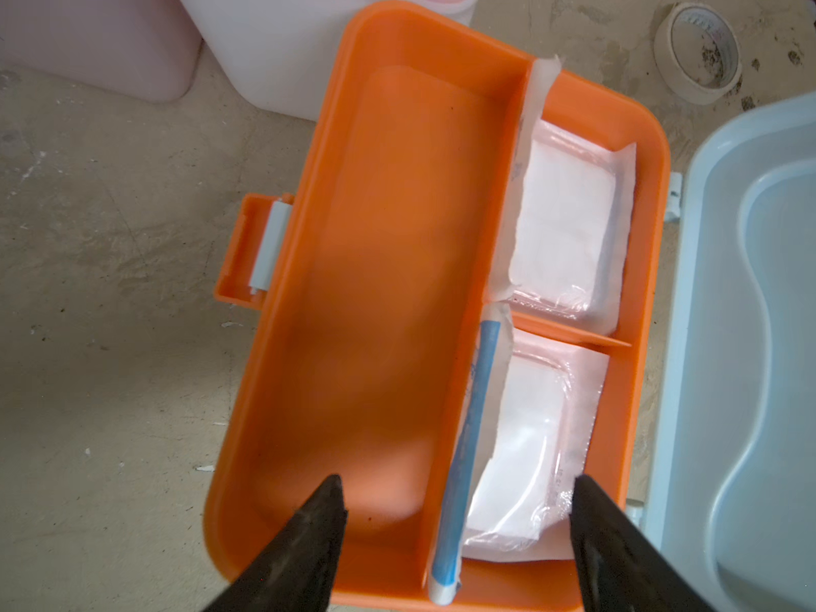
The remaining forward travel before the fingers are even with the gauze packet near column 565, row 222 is 10.9 cm.
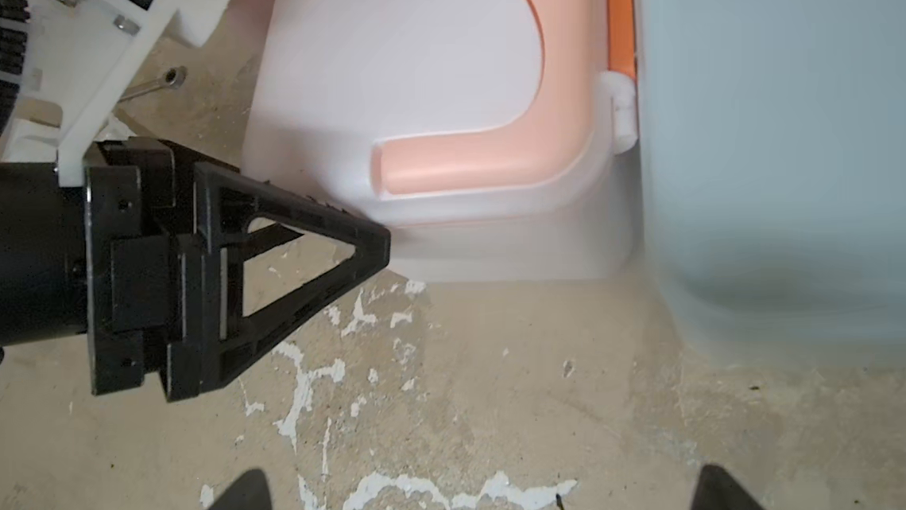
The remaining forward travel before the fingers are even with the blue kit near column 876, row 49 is 8.8 cm.
